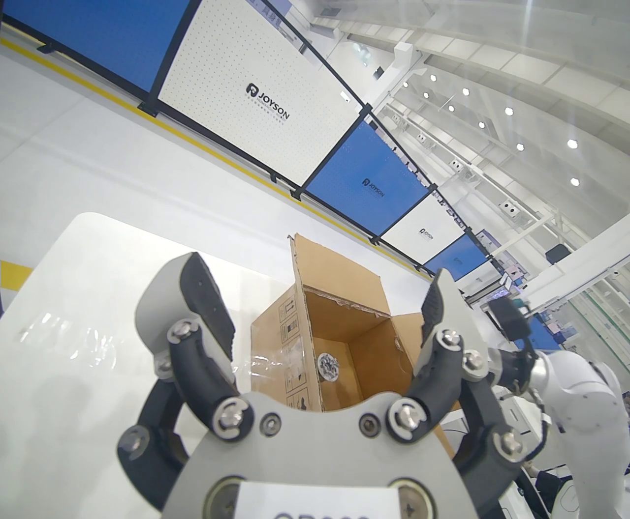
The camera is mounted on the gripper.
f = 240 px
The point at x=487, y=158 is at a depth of 238.8 in.
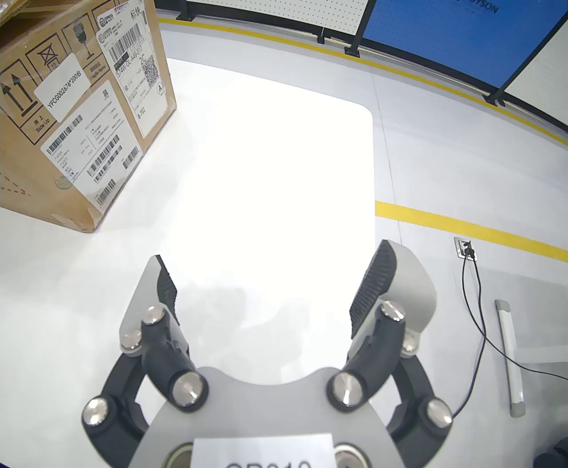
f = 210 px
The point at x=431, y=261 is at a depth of 37.0 in.
